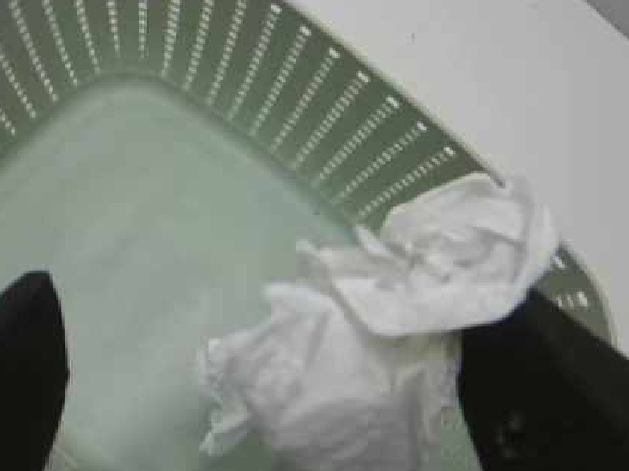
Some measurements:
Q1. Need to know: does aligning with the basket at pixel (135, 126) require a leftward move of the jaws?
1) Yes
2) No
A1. 1)

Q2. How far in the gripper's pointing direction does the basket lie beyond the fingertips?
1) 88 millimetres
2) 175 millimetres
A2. 2)

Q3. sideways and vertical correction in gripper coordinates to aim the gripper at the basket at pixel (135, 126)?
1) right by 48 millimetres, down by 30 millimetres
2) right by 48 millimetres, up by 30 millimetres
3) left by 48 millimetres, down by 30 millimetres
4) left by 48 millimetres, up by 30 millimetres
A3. 3)

